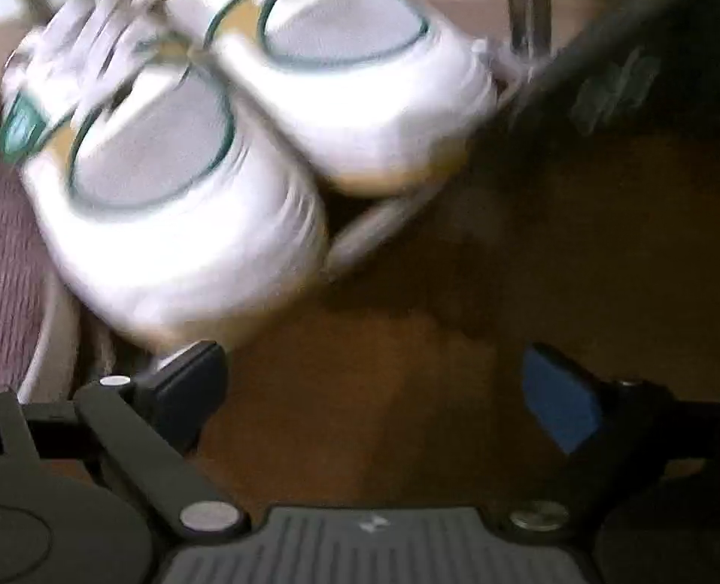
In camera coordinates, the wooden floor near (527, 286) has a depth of 10.9 in.
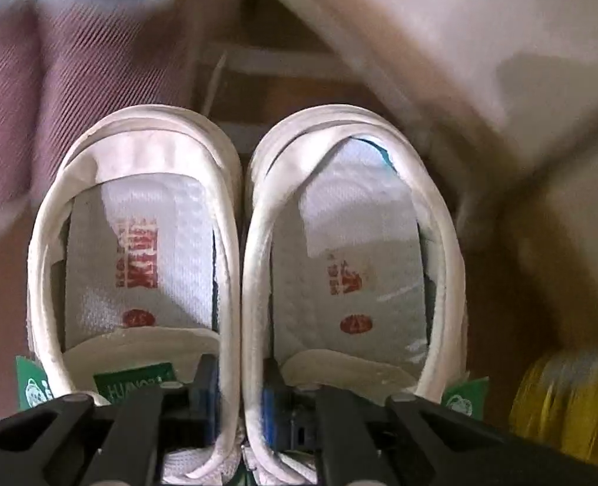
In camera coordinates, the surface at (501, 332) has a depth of 15.4 in.
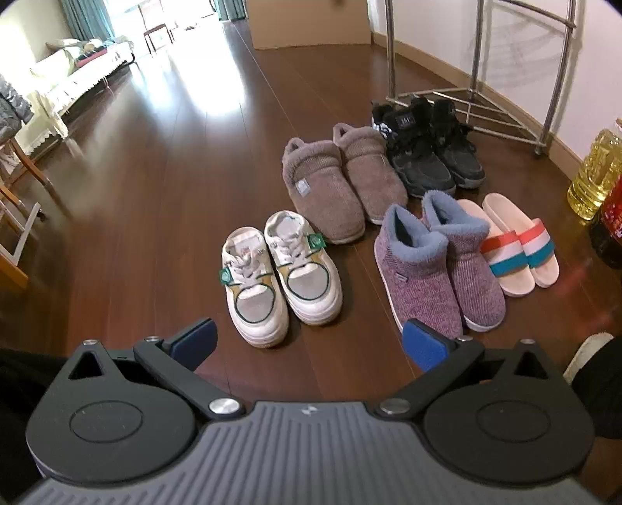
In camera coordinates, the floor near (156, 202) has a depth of 29.2 in.
